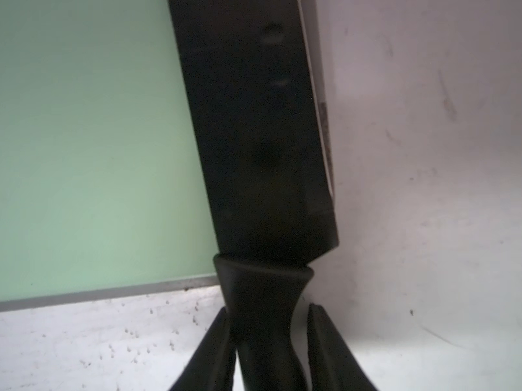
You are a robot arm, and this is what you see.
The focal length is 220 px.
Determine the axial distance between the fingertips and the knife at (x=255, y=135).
1.5 cm.

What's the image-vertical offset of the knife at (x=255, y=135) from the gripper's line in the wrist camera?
Up 7.1 cm.

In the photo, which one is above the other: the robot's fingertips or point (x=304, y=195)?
Point (x=304, y=195).

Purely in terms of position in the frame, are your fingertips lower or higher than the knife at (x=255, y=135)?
Lower.

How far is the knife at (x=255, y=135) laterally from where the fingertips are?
Left 0.6 cm.

